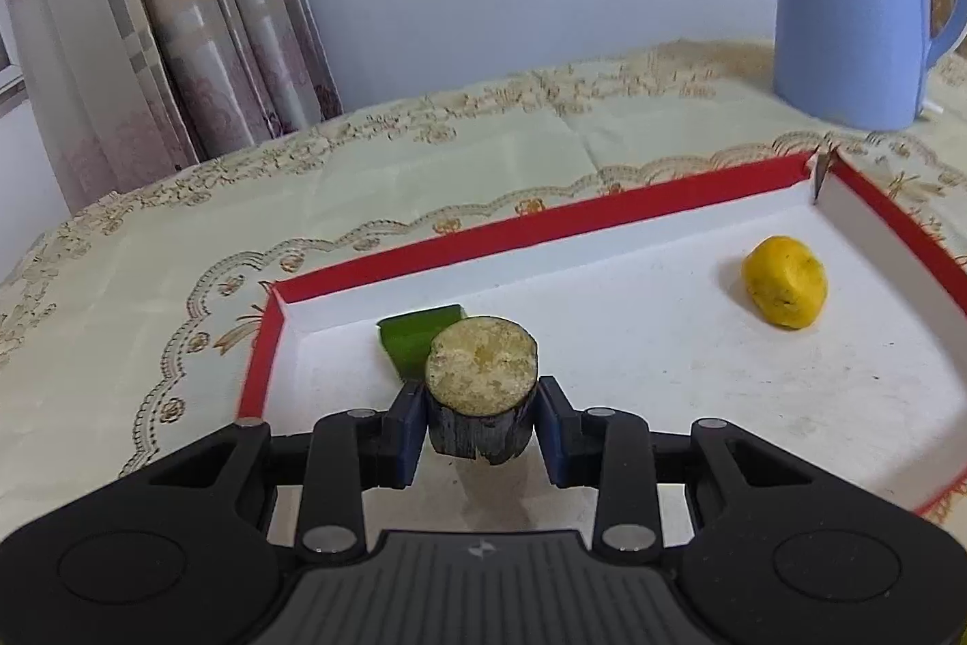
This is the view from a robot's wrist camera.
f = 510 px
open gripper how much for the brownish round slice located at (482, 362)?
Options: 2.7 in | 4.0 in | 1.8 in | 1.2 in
1.2 in
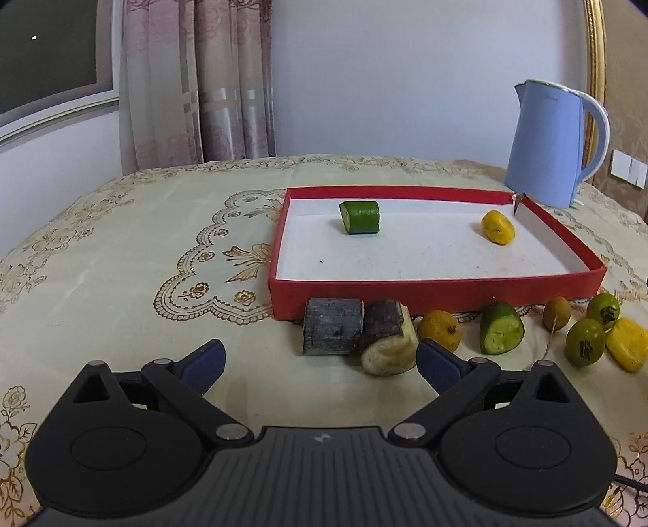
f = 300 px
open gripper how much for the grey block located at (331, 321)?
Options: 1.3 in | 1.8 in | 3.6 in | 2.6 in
1.3 in
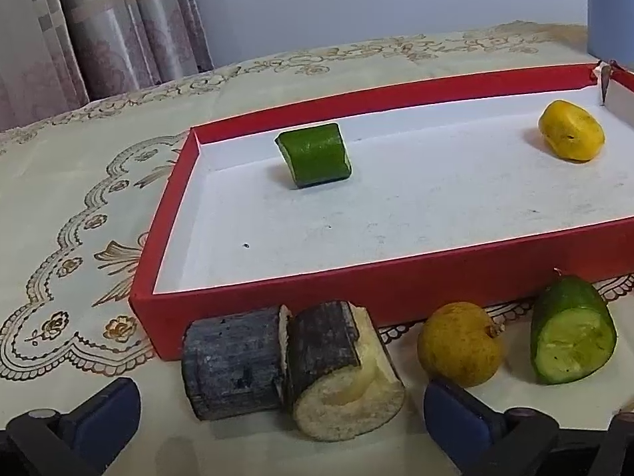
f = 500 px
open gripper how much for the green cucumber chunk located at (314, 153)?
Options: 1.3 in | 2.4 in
1.3 in
